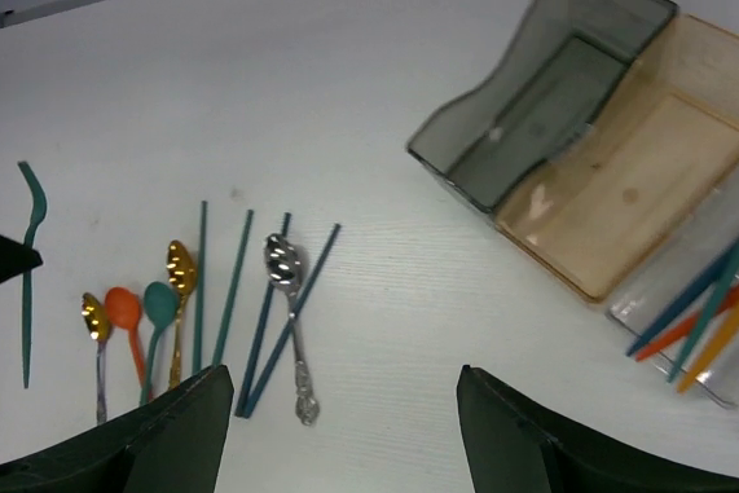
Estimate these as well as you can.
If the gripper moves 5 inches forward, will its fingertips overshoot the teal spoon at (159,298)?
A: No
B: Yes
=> A
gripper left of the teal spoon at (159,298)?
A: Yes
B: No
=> B
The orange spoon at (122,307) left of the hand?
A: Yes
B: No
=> A
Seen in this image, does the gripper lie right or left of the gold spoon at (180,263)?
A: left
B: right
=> B
